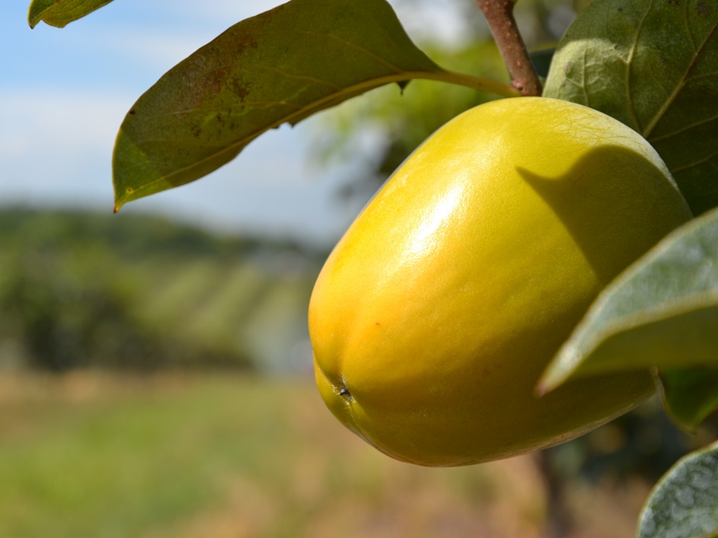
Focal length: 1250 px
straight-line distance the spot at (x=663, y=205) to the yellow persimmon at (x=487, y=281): 38 mm
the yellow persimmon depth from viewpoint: 218 mm
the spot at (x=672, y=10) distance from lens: 238 mm
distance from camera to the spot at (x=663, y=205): 228 mm
